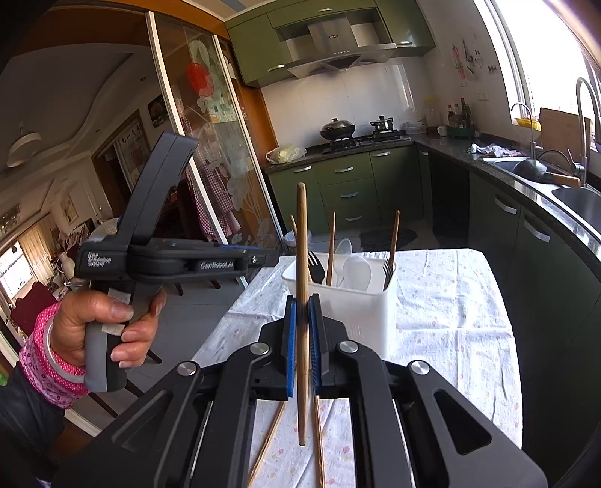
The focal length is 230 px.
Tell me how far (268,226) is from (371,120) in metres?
1.447

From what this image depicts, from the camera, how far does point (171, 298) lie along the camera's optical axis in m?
2.059

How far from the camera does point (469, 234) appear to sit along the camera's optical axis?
919mm

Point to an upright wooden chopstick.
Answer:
[301, 244]

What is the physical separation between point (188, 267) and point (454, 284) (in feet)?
1.503

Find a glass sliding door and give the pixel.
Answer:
(210,150)

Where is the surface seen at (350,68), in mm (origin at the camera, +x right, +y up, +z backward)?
(506, 1740, -1707)

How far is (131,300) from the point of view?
0.135 meters

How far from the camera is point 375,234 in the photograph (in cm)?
199.0

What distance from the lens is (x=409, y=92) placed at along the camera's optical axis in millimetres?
1712

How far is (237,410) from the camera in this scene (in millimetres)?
49

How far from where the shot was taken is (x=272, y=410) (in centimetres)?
28.3

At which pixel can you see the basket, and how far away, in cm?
(357,312), 25.8 cm

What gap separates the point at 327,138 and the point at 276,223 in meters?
0.885

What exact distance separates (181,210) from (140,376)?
1.329m

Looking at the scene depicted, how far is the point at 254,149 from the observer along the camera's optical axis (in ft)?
5.831

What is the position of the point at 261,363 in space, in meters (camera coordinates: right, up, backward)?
(-0.013, -0.040, -0.074)

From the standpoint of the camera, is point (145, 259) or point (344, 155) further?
point (344, 155)

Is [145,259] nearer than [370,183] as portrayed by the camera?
Yes

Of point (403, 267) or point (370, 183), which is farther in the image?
point (370, 183)
